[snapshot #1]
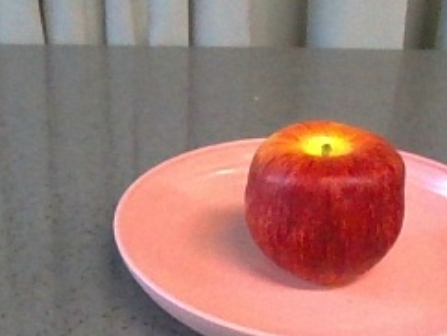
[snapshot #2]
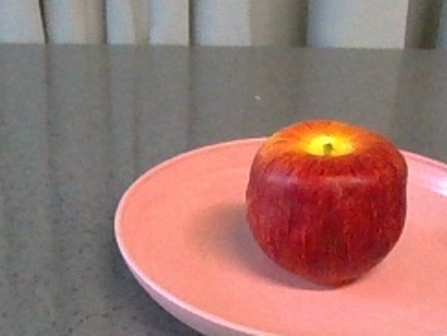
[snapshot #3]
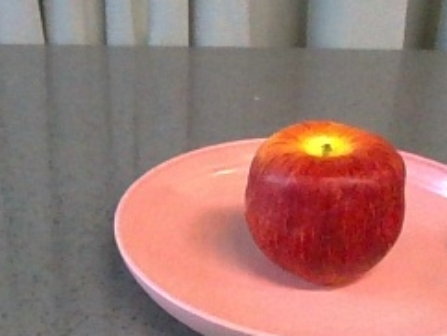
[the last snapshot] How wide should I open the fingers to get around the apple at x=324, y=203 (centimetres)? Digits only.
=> 7.0
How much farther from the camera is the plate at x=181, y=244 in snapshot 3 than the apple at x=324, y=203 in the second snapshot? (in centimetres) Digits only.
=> 6.0
